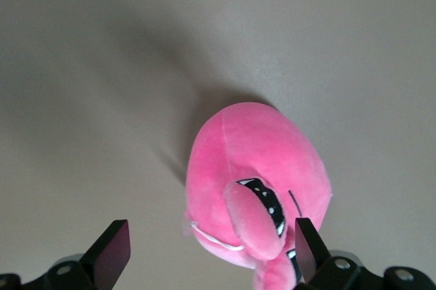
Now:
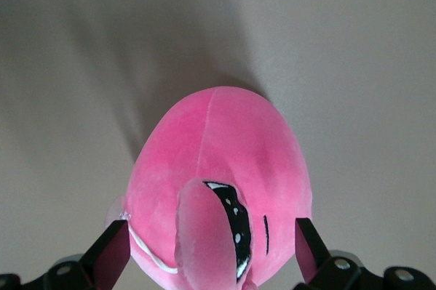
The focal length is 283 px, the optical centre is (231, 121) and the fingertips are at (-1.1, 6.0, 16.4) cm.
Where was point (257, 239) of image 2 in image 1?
[287, 208]
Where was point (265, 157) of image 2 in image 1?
[275, 149]
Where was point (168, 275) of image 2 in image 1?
[237, 252]
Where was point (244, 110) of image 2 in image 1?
[249, 121]
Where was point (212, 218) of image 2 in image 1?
[249, 202]
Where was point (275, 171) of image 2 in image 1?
[286, 157]
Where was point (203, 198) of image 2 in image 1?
[240, 192]
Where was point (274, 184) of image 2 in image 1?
[288, 166]
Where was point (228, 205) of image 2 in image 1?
[257, 191]
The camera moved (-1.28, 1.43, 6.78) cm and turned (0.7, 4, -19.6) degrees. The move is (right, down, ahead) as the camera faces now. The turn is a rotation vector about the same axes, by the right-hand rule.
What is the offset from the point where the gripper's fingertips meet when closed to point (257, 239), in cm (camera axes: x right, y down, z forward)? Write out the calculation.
Match in image 1: (287, 208)
Lens distortion: small
With the camera's turn undone = (287, 208) rotated by (-0.7, -4, 19.6) degrees = (235, 221)
Shift in x = 235 - 257 = -22 px
Pixels from centre = 235 - 231 = 4 px
Depth = (focal length × move right - pixels from centre × move ahead) / shift = (283 × (-1.28) - 4 × 6.78) / (-22) = (-362.24 - 27.12) / (-22) = -389.36 / (-22) = 17.7 cm
Right of the camera = (x - centre x) × depth / focal length = (257 - 231) × 17.7 / 283 = 1.6 cm
Down from the camera = (y - centre y) × depth / focal length = (239 - 121) × 17.7 / 283 = 7.4 cm
Offset = (right, down, depth) - fingertips = (1.6, 7.4, 17.7) - (-1.1, 6.0, 16.4) = (2.7, 1.4, 1.3) cm
Is that point where the fingertips would close? maybe
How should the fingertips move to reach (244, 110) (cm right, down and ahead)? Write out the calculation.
Match in image 1: (249, 121)
Lens distortion: small
With the camera's turn undone = (249, 121) rotated by (-0.7, -4, 19.6) degrees = (228, 127)
Shift in y = 127 - 110 = 17 px
Pixels from centre = 127 - 121 = 6 px
Depth = (focal length × move down - pixels from centre × move ahead) / shift = (283 × 1.43 - 6 × 6.78) / 17 = (404.69 - 40.68) / 17 = 364.01 / 17 = 21.4 cm
Right of the camera = (x - centre x) × depth / focal length = (244 - 231) × 21.4 / 283 = 1.0 cm
Down from the camera = (y - centre y) × depth / focal length = (110 - 121) × 21.4 / 283 = -0.8 cm
Offset = (right, down, depth) - fingertips = (1.0, -0.8, 21.4) - (-1.1, 6.0, 16.4) = (2.1, -6.8, 5.0) cm
Is that point where the fingertips would close? no
